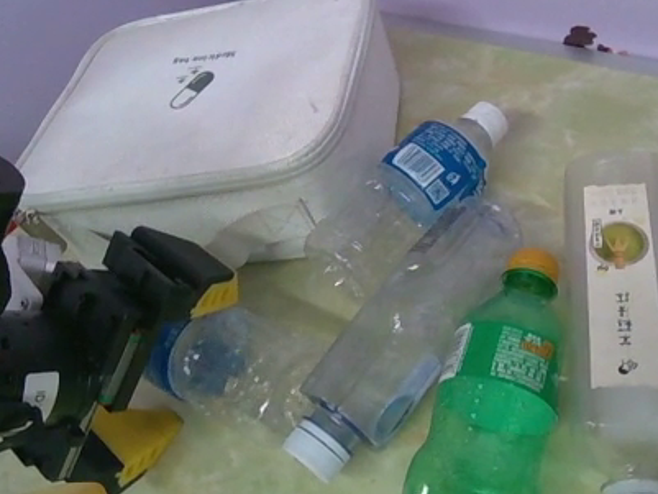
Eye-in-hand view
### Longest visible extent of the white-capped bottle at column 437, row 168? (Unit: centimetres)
16.4 cm

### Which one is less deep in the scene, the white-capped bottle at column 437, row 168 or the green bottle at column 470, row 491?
The green bottle

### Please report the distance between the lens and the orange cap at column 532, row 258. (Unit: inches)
14.0 in

